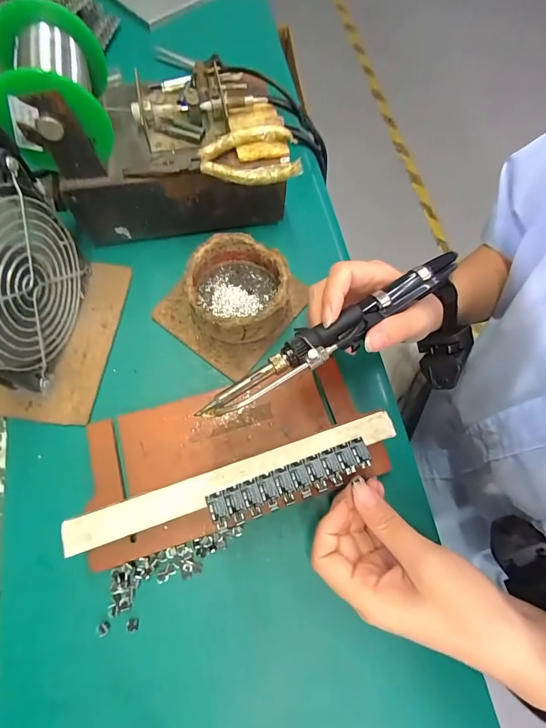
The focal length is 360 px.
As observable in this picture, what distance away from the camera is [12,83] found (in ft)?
0.692

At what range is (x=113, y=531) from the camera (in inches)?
8.62

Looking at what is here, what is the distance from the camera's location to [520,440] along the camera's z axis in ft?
0.784

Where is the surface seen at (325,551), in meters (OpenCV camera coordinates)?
(0.032, 0.115, 0.222)

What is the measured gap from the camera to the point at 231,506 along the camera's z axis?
0.737 feet

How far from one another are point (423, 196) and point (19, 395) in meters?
1.487

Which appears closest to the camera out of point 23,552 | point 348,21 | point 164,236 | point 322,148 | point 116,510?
point 116,510

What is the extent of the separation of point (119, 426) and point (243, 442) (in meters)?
0.094

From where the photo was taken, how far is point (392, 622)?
195 mm

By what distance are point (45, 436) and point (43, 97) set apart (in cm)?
22.7

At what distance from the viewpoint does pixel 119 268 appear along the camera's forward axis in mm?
324

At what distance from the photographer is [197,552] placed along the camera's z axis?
9.74 inches

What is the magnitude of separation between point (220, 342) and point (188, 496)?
0.417 feet

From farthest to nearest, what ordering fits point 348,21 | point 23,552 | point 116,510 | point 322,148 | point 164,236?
point 348,21 → point 322,148 → point 164,236 → point 23,552 → point 116,510

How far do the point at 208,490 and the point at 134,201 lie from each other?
0.768ft

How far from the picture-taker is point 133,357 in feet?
0.996

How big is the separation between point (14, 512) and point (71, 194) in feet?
0.782

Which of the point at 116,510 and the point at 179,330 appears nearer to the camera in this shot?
the point at 116,510

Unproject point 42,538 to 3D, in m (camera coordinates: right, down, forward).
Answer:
(-0.162, 0.123, 0.254)

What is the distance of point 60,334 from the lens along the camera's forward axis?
28.6 centimetres

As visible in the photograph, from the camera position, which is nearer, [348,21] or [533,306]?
[533,306]

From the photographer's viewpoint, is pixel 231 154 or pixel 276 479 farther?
pixel 231 154

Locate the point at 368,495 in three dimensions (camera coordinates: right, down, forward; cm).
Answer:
(6.0, 8.2, 22.7)
